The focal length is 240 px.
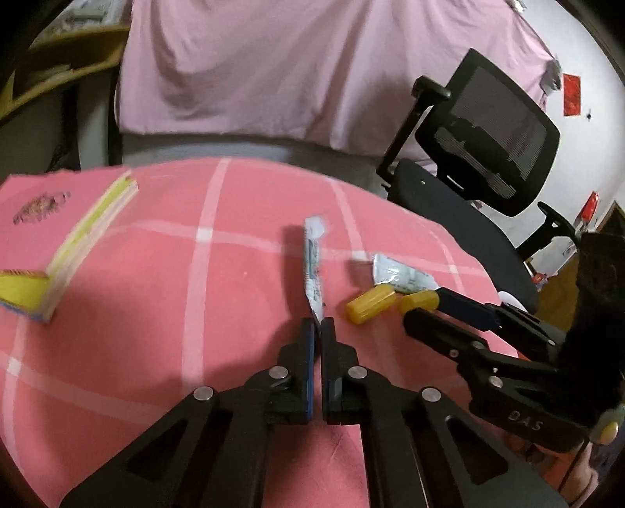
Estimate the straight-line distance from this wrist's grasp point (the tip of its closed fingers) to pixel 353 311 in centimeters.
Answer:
2.5

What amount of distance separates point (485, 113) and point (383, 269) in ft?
2.497

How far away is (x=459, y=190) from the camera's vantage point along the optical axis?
72.7 centimetres

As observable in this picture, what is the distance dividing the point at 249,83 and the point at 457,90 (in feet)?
2.205

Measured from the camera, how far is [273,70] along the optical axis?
1.978 ft

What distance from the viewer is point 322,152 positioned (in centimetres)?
89.1

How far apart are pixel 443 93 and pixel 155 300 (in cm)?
52.3

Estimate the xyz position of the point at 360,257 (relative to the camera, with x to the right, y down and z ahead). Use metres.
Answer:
(0.034, -0.005, 0.175)

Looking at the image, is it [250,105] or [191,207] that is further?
[250,105]

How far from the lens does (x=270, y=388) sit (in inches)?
2.81

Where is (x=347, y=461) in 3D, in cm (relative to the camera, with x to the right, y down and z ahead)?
(1.6, 9.0, 8.1)

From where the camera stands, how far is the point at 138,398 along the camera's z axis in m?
0.068

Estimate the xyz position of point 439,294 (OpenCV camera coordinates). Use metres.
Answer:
(0.092, 0.023, 0.157)

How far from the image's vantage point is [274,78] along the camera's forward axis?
626mm

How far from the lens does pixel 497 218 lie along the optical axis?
1.316 m

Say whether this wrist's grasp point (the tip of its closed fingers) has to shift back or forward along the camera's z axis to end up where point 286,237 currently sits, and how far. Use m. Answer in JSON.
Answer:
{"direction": "forward", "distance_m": 0.032}

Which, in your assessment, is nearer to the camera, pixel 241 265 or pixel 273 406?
pixel 273 406

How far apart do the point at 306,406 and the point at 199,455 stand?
38mm

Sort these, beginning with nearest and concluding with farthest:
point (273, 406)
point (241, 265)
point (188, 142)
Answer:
point (273, 406), point (241, 265), point (188, 142)

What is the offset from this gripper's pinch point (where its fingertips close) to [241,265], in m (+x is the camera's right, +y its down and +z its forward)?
(-0.042, -0.034, 0.004)

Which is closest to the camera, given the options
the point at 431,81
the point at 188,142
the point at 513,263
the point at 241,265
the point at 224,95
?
the point at 241,265

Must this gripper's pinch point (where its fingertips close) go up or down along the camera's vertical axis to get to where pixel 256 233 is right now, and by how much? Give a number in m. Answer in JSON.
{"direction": "up", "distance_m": 0.055}

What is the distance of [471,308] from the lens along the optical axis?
147 mm

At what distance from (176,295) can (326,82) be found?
0.832 meters

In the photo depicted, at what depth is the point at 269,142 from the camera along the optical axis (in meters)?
0.839

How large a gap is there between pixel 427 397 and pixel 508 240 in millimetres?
772

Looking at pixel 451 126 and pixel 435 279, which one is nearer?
pixel 435 279
